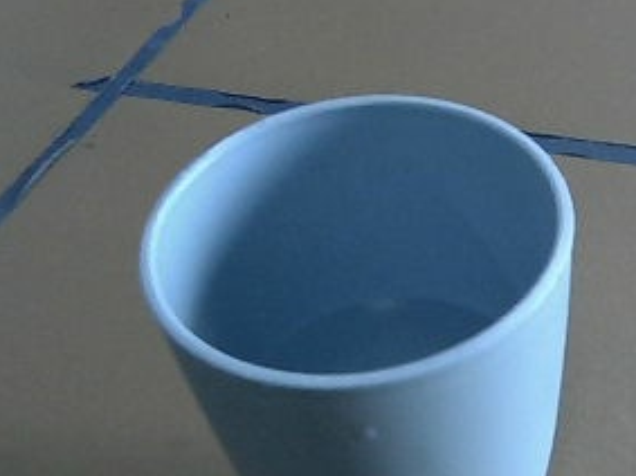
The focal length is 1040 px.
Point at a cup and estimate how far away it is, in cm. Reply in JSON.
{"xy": [360, 259], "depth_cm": 24.1}
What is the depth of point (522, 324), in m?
0.169
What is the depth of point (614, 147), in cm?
36.5
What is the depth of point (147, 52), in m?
0.432
